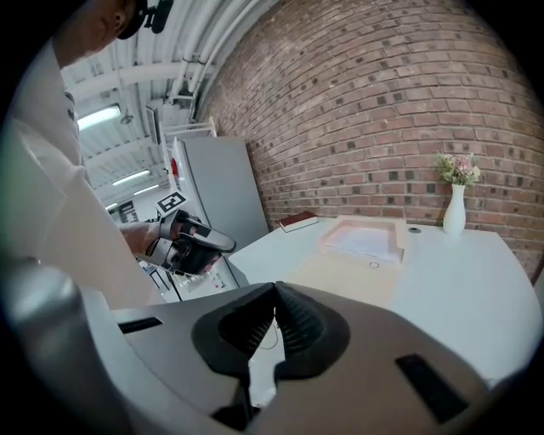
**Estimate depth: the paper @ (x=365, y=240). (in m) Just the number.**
0.500

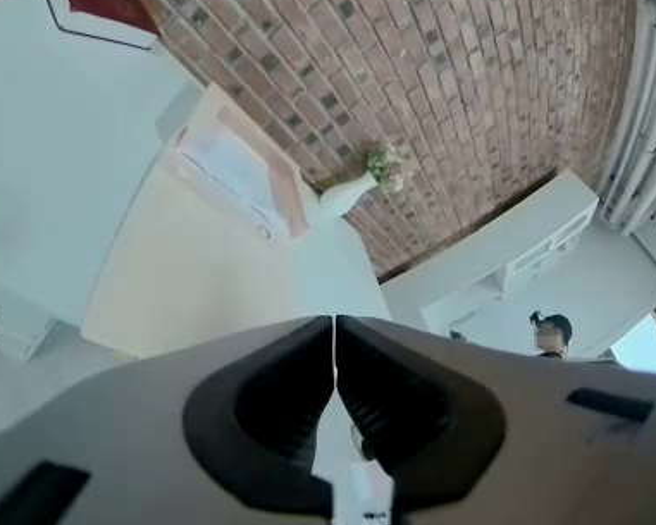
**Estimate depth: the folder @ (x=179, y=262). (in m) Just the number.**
0.330

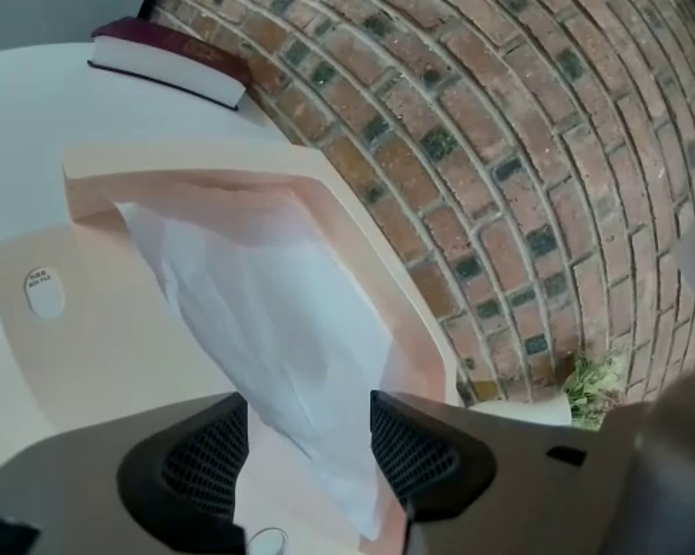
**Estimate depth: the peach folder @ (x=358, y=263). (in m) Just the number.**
0.264

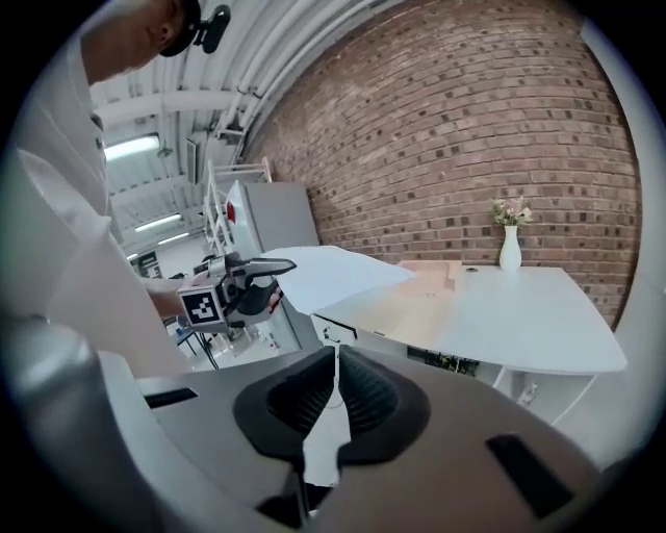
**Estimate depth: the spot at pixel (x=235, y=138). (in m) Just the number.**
1.755

